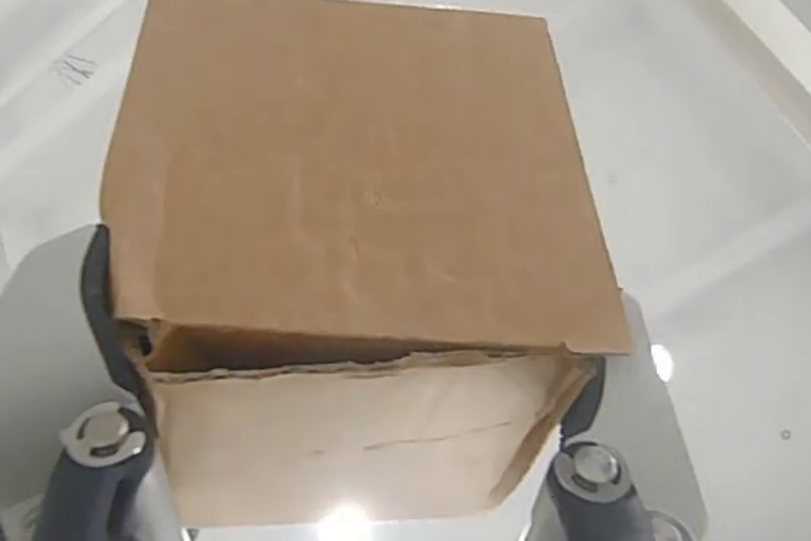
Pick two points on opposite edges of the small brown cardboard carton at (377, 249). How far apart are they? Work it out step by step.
Physical size ≈ 7.8 cm
Edges: (111, 259), (604, 241)
Size in the image = √((604 − 111)² + (259 − 241)²) = 493 px
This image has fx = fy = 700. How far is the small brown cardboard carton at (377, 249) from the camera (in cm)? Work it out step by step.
Distance from the camera = focal length × physical size ÷ size in the image = 700 × 7.8 ÷ 493 = 11.1 cm
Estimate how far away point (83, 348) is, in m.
0.10
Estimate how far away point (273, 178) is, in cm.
11.6
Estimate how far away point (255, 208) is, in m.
0.11
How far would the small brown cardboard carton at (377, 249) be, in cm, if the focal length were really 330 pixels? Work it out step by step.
Distance from the camera = focal length × physical size ÷ size in the image = 330 × 7.8 ÷ 493 = 5.2 cm
